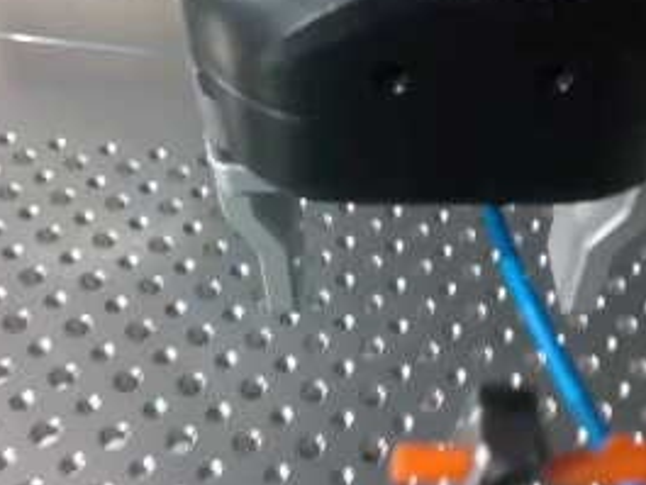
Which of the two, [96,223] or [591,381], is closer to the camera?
[591,381]

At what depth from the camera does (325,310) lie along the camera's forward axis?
10.65 inches

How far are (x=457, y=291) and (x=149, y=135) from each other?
5.81 inches

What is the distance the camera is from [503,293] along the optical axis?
0.937ft

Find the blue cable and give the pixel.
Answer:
(535, 335)

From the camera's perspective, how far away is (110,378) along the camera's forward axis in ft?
0.804

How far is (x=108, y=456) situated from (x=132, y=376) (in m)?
0.028

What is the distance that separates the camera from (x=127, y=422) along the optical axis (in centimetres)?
23.5

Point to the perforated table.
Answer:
(35,371)

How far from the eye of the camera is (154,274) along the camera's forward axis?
27.5 cm

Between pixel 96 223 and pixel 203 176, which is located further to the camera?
pixel 203 176

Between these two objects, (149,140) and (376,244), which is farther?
(149,140)

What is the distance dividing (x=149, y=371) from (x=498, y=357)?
0.121 metres

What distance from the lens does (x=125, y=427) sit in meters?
0.234

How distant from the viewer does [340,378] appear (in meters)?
0.252

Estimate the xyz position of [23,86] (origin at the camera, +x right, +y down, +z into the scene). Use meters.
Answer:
(-0.131, -0.068, 0.339)

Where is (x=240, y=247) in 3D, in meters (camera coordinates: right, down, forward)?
(-0.032, 0.002, 0.287)

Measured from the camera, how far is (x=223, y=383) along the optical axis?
0.810 ft

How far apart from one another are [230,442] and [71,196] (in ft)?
0.404
